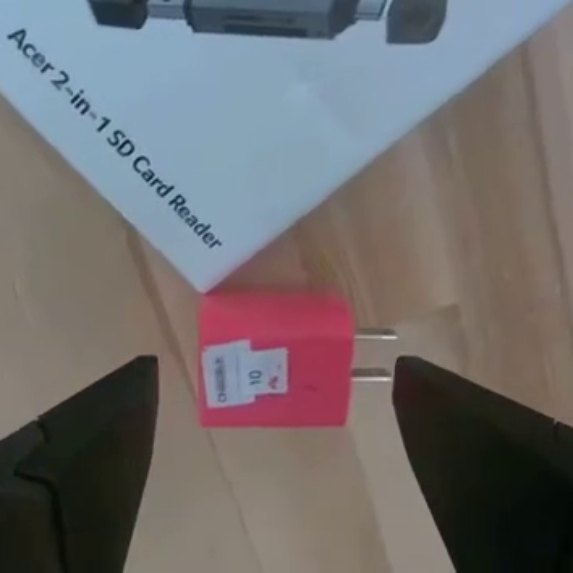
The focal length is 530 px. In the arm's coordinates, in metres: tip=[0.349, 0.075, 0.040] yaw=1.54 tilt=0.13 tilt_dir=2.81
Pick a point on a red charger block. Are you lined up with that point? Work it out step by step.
Red charger block: pixel (275, 373)
Spot straight below the gripper: (270, 342)
Offset right in the picture ≈ 0.001 m
Offset up in the picture ≈ -0.007 m
Picture right, in the arm's axes = (cos(yaw), sin(yaw)) = (cos(1.54), sin(1.54)) = (0.031, 1.000)
Picture up, in the arm's axes = (-sin(yaw), cos(yaw)) = (-1.000, 0.031)
Move = offset right × picture right + offset up × picture up = 0.001 × (0.031, 1.000) + (-0.007) × (-1.000, 0.031) = (0.007, 0.001) m
Target = tip + move = (0.349, 0.075) + (0.007, 0.001) = (0.356, 0.076) m
Length of the move = √(0.007² + 0.001²) = 0.007 m
Lined up (within 0.02 m)? 0.007 < 0.02, so yes
